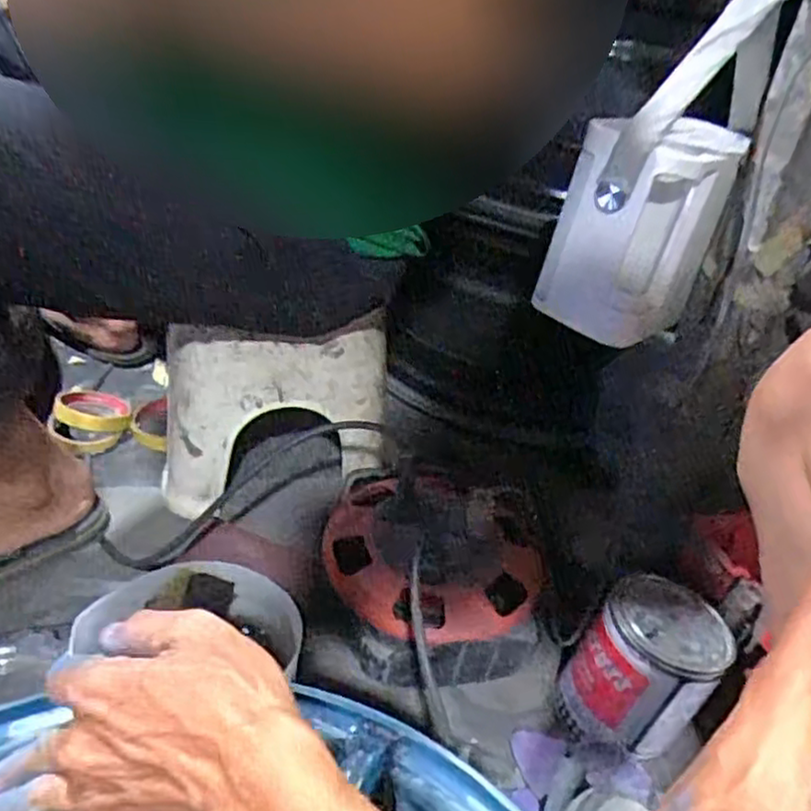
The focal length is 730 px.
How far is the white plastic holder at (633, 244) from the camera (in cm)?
62.0
